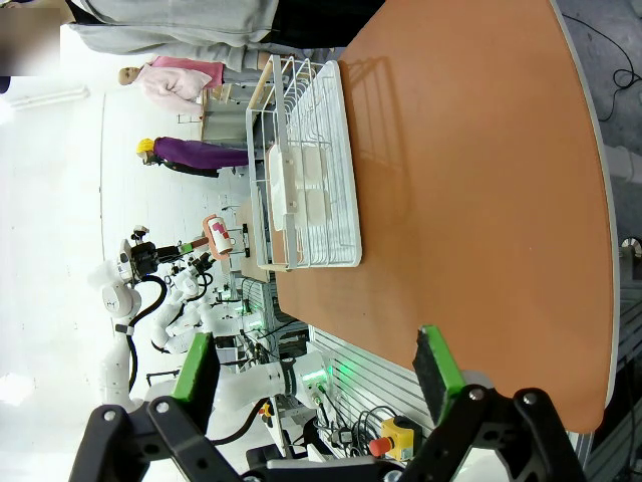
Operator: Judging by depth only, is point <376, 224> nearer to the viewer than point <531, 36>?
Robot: Nope.
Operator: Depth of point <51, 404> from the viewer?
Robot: 357.4 cm.
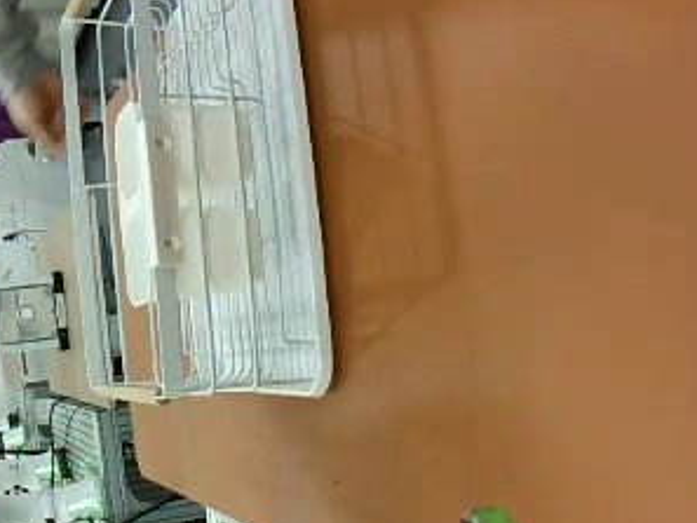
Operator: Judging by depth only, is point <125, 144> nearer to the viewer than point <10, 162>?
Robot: Yep.
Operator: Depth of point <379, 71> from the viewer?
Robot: 61.9 cm.
